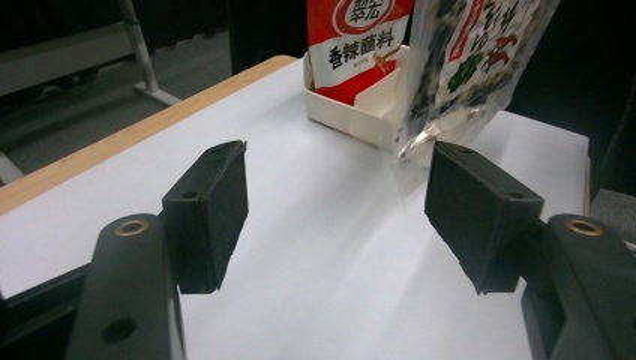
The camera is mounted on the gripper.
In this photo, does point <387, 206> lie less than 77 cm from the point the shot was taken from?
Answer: Yes
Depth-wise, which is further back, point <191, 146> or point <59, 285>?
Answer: Point <191, 146>
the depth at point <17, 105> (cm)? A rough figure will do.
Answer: 167 cm
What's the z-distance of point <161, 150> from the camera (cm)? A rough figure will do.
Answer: 41 cm
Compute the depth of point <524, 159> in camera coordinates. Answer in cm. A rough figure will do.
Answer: 44 cm
